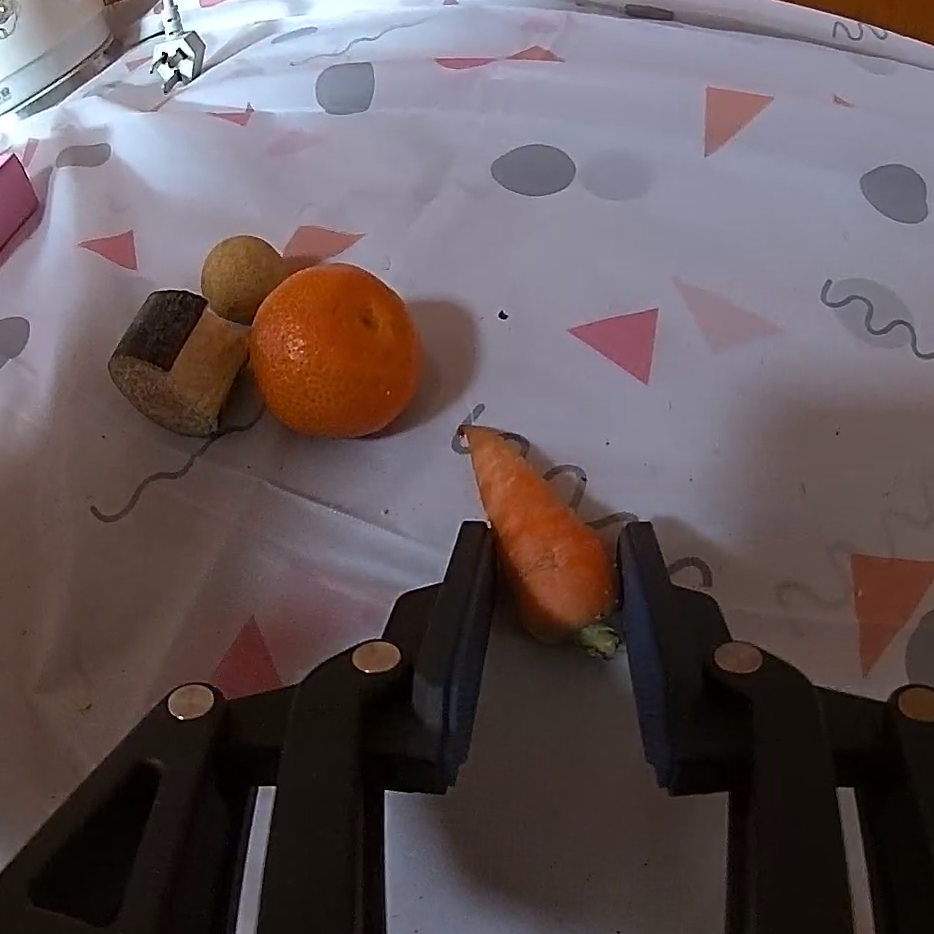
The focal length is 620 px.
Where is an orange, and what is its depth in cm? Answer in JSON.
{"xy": [337, 357], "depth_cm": 12.2}
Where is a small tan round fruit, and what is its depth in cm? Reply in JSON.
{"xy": [243, 267], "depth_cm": 15.1}
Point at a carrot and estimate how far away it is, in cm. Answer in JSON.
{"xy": [554, 560], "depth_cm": 10.6}
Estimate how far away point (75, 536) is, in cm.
11.3
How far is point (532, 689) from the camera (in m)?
0.104
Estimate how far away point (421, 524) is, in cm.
12.6
